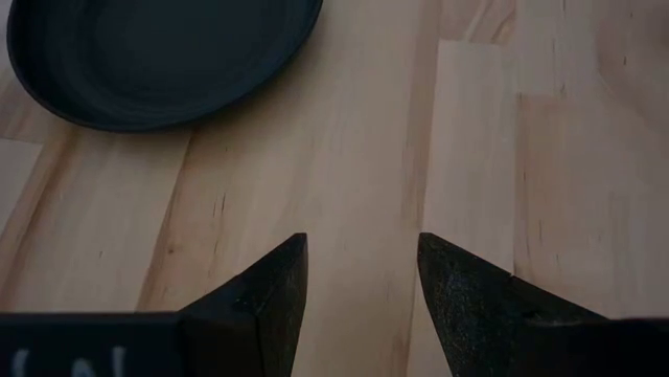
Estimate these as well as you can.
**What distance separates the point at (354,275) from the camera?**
170 millimetres

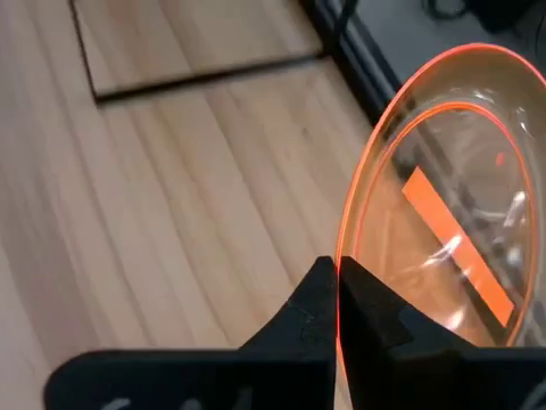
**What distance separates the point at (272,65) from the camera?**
323 millimetres

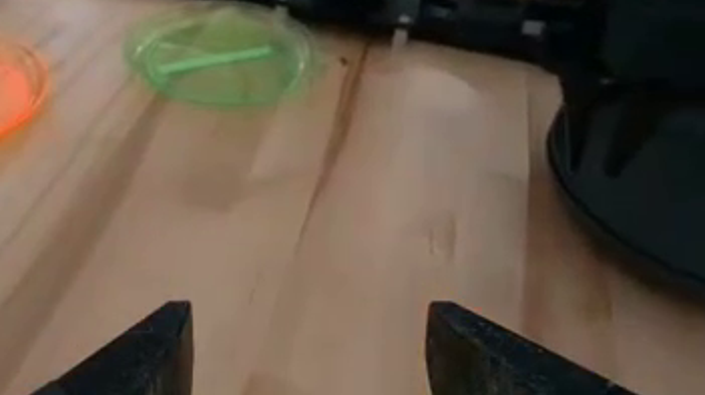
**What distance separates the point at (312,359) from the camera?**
334 millimetres

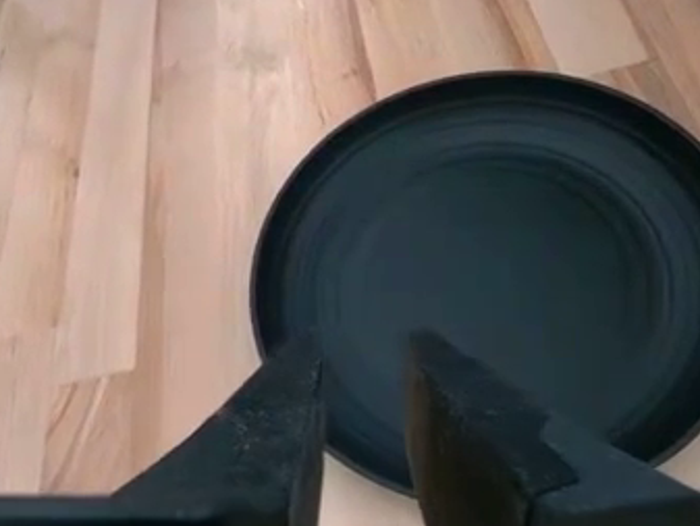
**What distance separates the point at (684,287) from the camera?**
265 millimetres

